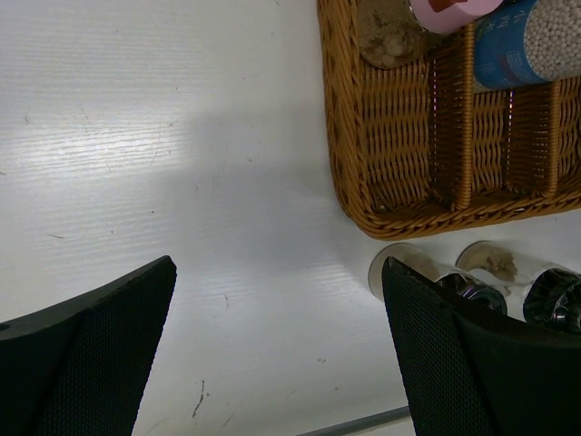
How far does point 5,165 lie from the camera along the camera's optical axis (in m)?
0.260

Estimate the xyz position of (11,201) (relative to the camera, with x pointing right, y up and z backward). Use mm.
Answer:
(-210, 15, -266)

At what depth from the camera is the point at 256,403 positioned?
355 millimetres

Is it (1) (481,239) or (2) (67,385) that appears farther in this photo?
(1) (481,239)

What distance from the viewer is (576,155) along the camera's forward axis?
373mm

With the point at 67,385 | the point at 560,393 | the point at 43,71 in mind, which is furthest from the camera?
the point at 43,71

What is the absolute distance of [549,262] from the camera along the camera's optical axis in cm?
31.0

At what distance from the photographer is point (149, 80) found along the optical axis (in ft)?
0.893

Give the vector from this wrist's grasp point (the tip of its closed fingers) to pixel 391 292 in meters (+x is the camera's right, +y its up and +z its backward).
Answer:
(0.043, -0.010, 0.018)

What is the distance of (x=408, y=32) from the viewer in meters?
0.287

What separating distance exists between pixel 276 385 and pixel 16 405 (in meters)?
0.321

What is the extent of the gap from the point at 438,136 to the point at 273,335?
0.240 metres

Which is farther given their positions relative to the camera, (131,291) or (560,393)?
(131,291)

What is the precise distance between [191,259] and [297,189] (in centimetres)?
11.1

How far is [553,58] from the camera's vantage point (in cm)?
23.0

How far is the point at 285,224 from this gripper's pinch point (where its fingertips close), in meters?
0.174

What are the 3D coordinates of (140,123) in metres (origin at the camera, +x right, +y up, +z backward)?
(-0.117, 0.076, -0.277)

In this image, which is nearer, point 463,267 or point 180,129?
point 180,129

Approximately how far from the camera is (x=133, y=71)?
268 millimetres

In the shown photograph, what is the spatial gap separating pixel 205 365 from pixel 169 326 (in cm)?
5.3

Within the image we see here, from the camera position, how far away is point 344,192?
0.305 m

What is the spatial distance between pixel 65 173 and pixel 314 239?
0.211 meters

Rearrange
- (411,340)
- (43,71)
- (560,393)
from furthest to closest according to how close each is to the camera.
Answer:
(43,71), (411,340), (560,393)

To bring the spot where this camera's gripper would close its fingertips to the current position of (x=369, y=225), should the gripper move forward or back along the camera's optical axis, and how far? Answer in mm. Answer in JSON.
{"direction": "forward", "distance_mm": 125}

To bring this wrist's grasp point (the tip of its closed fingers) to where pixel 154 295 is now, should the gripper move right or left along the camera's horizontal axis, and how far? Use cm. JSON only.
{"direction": "left", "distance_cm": 4.3}

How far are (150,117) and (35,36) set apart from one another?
0.090 m

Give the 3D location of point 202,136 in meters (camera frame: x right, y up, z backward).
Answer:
(-0.071, 0.069, -0.290)
